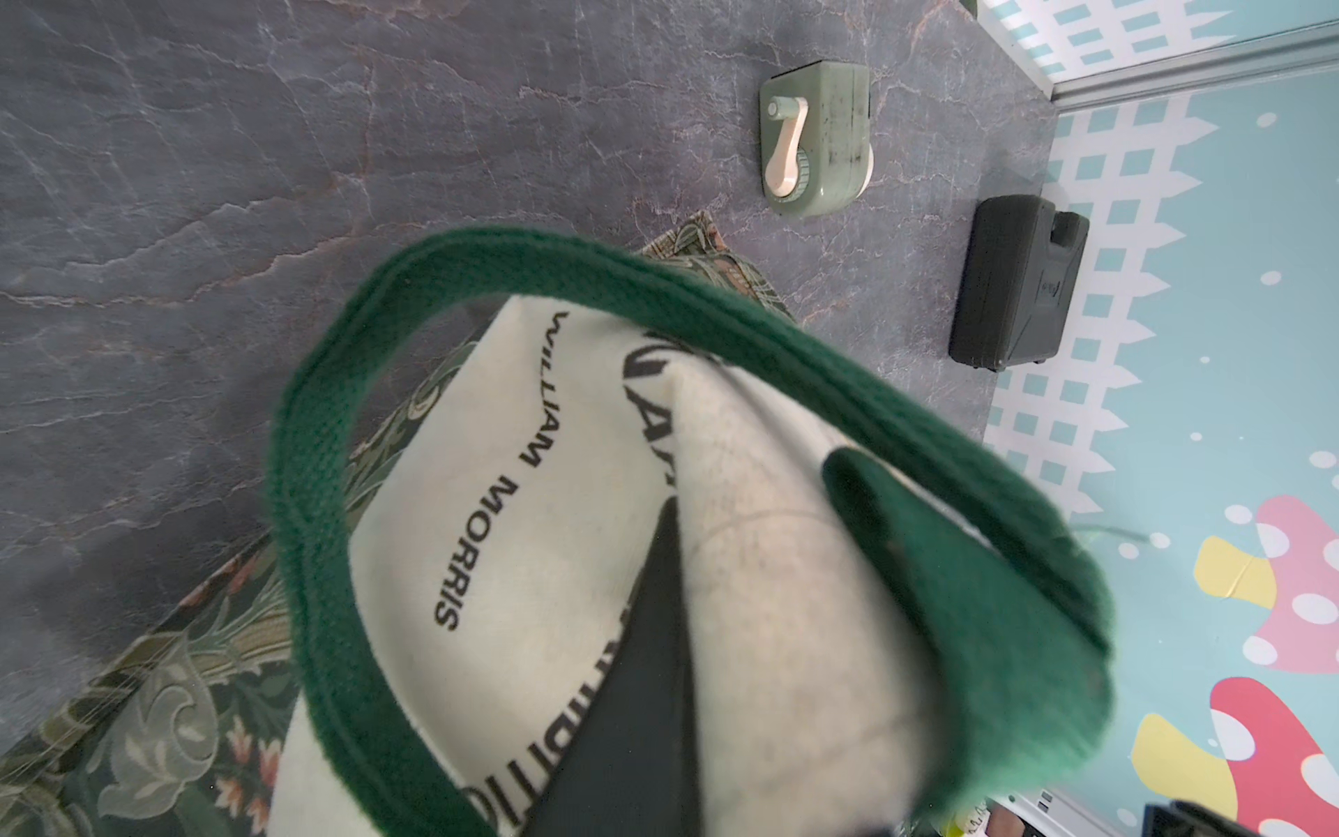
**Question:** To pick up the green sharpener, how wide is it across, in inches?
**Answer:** about 3.4 inches

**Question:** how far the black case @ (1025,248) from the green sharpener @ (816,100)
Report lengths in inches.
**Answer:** about 16.0 inches

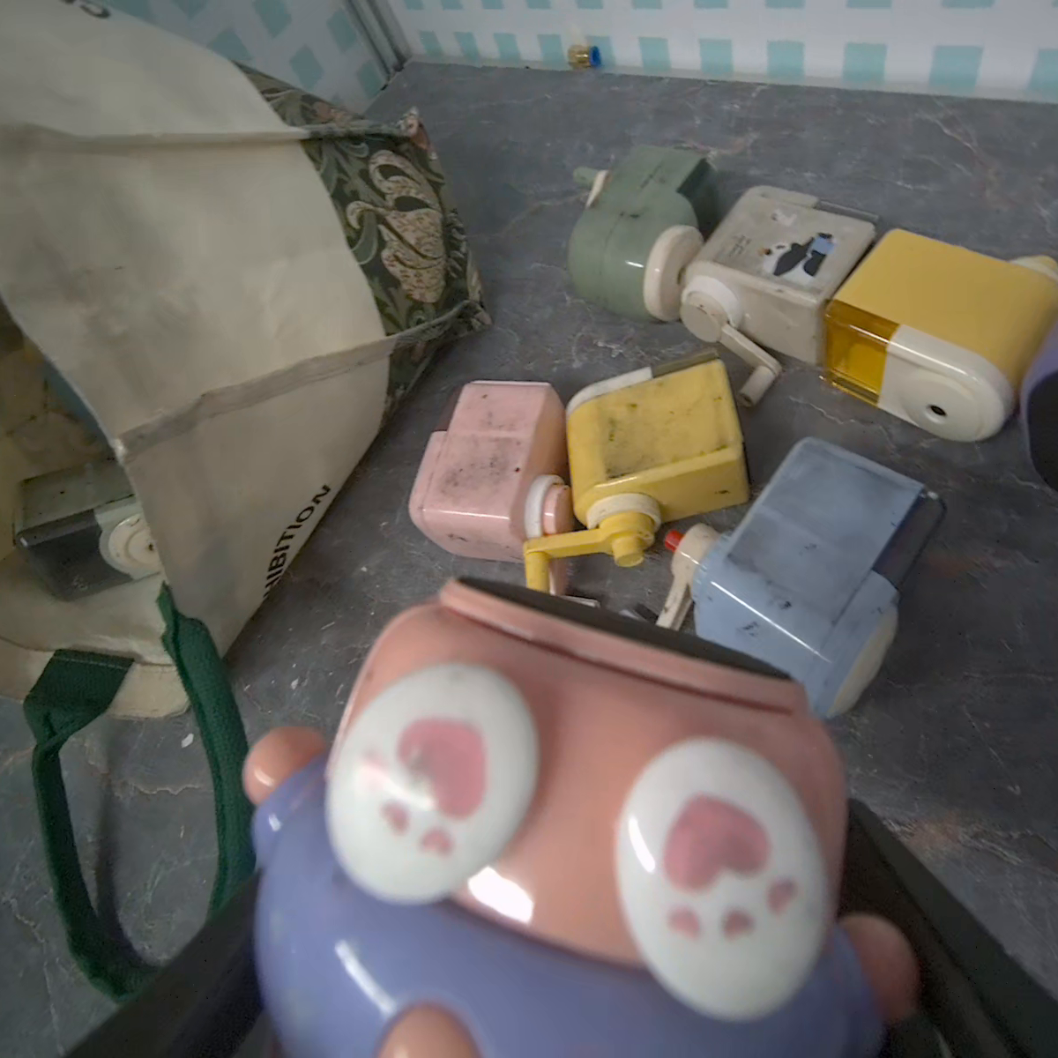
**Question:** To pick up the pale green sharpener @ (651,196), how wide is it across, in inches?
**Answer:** about 3.1 inches

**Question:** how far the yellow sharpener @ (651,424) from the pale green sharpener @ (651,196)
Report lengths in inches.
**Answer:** about 5.6 inches

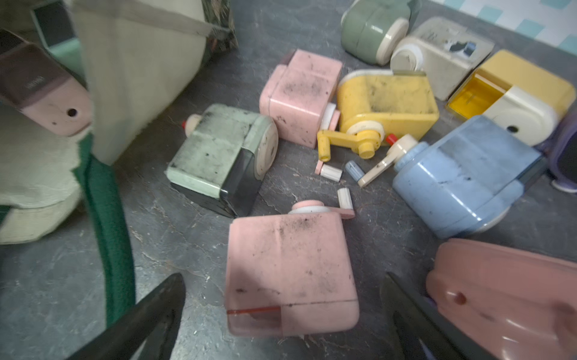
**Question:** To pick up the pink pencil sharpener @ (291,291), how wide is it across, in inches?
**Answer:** about 2.9 inches

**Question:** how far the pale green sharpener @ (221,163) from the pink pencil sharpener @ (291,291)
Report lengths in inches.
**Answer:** about 3.7 inches

